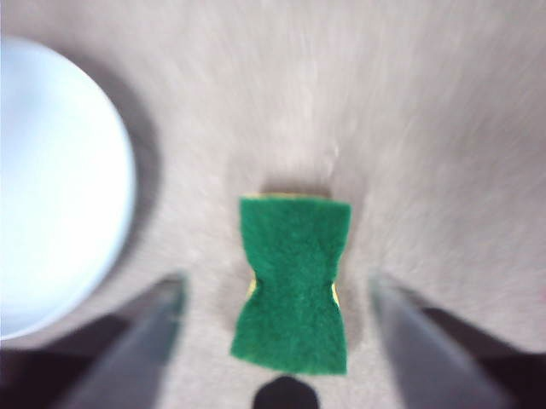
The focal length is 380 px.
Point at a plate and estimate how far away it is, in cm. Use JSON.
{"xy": [51, 188], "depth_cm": 27.2}
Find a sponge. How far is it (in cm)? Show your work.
Pixel: (294, 282)
Edge pixels: (288, 373), (296, 194)
Size in pixels = √((296 − 288)² + (373 − 194)²) = 179 px
Actual size ≈ 10.0 cm
Depth = focal length × actual size / size in pixels = 380 × 10.0 / 179 = 21.2 cm
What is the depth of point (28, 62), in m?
0.265
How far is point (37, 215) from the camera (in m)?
0.271
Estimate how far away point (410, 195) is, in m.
0.249
